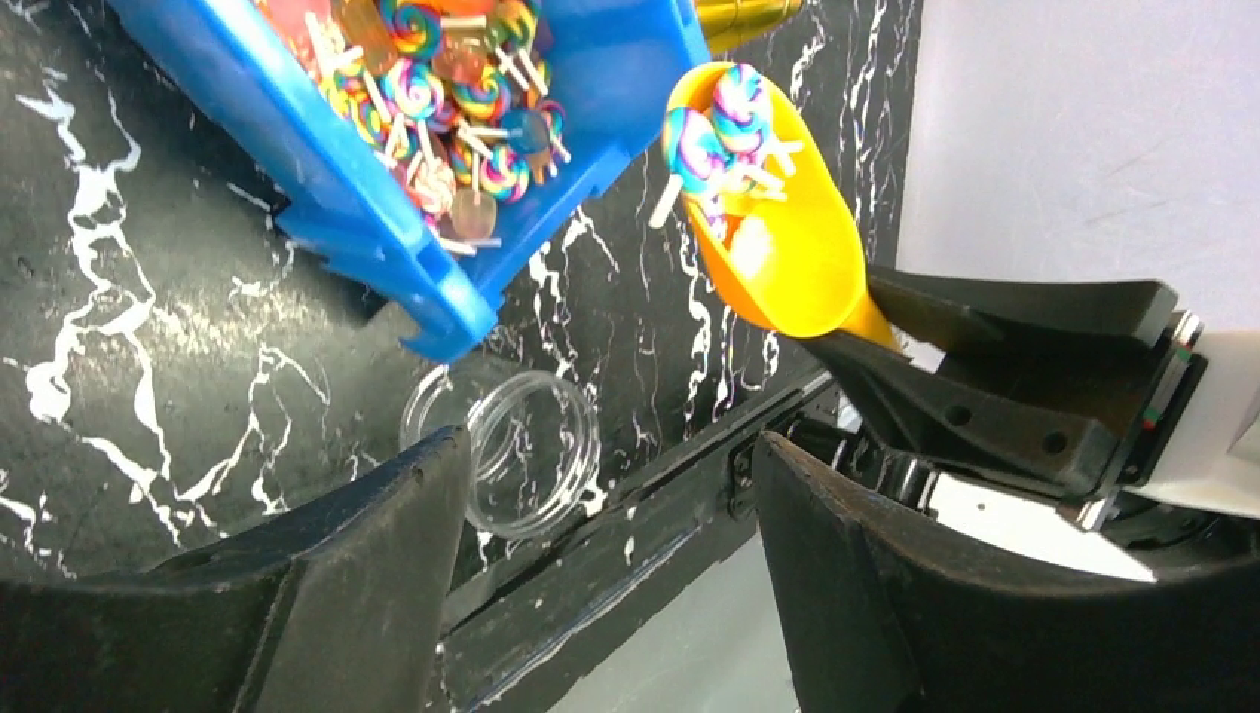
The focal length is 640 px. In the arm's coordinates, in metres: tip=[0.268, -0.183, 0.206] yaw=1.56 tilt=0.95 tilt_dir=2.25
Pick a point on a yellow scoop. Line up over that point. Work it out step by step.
Yellow scoop: at (789, 281)
Where the gripper would land: (285, 305)
Offset right in the image ~ 0.141 m
Offset up in the image ~ 0.012 m
Image right, in the arm's axes = (cos(yaw), sin(yaw)) = (cos(1.56), sin(1.56)) = (0.011, 1.000)
Image up, in the arm's axes = (-sin(yaw), cos(yaw)) = (-1.000, 0.011)
Move = offset right * image right + offset up * image up = 0.141 * (0.011, 1.000) + 0.012 * (-1.000, 0.011) = (-0.010, 0.141) m
Target = tip + move = (0.268, -0.183) + (-0.010, 0.141) = (0.258, -0.042) m
Length of the move = sqrt((-0.010)**2 + 0.141**2) = 0.141 m
Lined up to begin with (within 0.02 m)? 0.141 >= 0.02, so no
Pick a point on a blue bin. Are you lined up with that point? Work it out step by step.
Blue bin: at (627, 45)
Where the gripper would land: (285, 305)
Offset right in the image ~ 0.119 m
Offset up in the image ~ 0.104 m
Image right, in the arm's axes = (cos(yaw), sin(yaw)) = (cos(1.56), sin(1.56)) = (0.011, 1.000)
Image up, in the arm's axes = (-sin(yaw), cos(yaw)) = (-1.000, 0.011)
Move = offset right * image right + offset up * image up = 0.119 * (0.011, 1.000) + 0.104 * (-1.000, 0.011) = (-0.103, 0.120) m
Target = tip + move = (0.268, -0.183) + (-0.103, 0.120) = (0.165, -0.063) m
Length of the move = sqrt((-0.103)**2 + 0.120**2) = 0.158 m
Lined up (within 0.02 m)? 0.158 >= 0.02, so no
